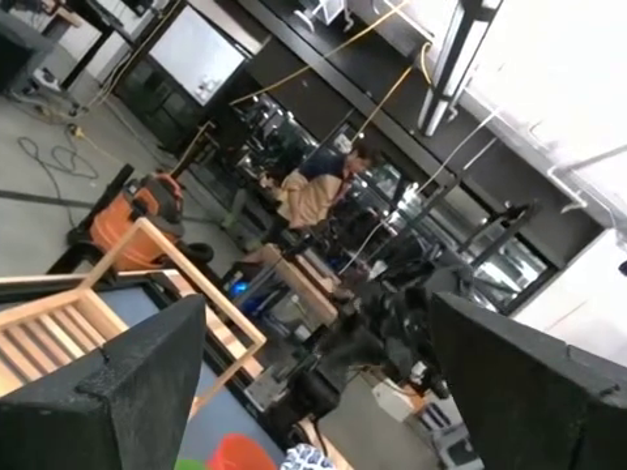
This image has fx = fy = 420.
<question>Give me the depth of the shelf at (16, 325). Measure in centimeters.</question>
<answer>49.6</answer>
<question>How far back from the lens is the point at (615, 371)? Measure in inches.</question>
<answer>2.7</answer>
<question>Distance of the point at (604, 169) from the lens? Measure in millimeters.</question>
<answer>4501</answer>
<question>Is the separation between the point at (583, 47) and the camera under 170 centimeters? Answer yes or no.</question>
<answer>no</answer>
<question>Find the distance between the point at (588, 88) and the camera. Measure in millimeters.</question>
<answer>3986</answer>
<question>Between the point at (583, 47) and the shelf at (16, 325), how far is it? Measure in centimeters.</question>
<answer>446.4</answer>
